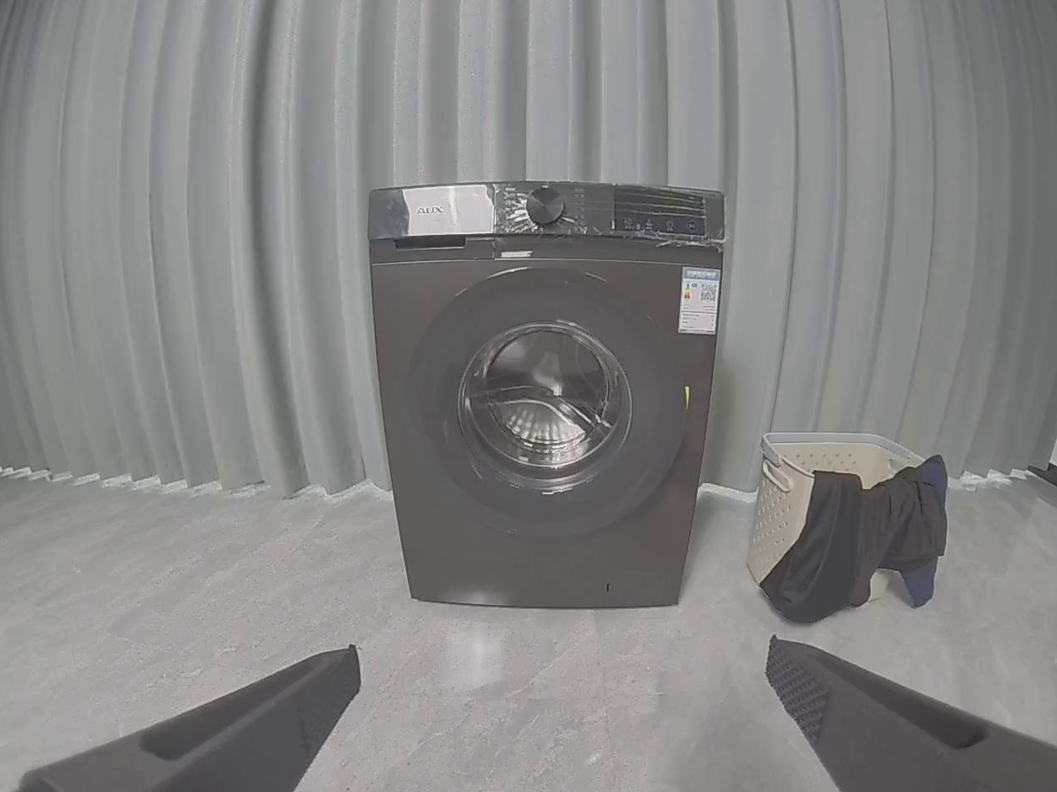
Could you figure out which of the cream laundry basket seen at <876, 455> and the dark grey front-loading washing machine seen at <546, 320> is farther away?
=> the cream laundry basket
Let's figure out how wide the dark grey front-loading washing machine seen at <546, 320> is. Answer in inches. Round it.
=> 23 in
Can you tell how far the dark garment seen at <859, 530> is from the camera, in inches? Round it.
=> 29 in
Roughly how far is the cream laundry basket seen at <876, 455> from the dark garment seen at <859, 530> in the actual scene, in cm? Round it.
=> 35 cm
